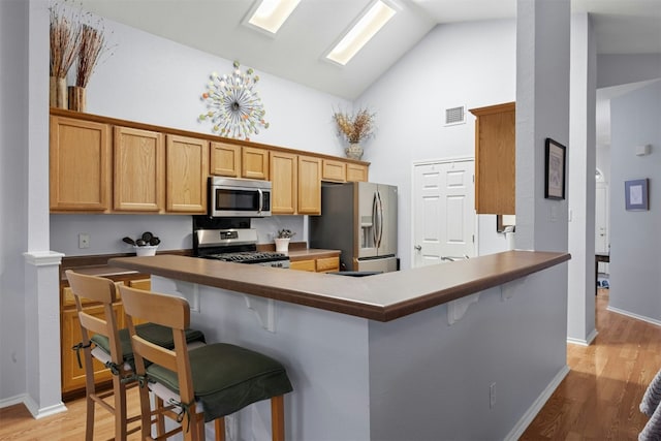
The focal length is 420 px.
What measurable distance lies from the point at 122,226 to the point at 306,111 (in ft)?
8.96

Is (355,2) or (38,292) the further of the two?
(355,2)

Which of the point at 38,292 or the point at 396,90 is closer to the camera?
the point at 38,292

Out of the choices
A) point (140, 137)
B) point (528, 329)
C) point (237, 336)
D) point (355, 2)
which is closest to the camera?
point (237, 336)

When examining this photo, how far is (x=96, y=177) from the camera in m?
3.19

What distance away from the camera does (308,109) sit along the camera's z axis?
544cm

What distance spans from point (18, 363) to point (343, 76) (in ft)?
14.8

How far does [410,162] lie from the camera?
5.56 metres

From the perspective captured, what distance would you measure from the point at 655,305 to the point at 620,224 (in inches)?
40.5

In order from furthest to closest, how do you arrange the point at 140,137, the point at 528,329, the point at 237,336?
1. the point at 140,137
2. the point at 528,329
3. the point at 237,336

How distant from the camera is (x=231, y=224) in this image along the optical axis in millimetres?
4430

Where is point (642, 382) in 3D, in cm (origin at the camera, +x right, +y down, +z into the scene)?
(235, 122, 317)

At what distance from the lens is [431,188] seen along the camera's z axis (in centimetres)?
538

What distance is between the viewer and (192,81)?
4.20 m

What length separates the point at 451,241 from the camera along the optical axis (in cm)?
521

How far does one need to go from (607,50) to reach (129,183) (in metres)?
5.23

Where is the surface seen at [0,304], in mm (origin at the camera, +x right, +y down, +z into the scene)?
(-2254, 571, 2871)

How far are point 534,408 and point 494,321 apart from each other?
99 cm

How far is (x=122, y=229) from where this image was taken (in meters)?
3.65

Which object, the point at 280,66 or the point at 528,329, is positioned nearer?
the point at 528,329

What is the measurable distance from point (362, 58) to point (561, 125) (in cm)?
282

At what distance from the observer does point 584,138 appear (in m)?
4.13

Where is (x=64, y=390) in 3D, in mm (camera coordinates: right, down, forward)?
(-1809, 1159, 2859)
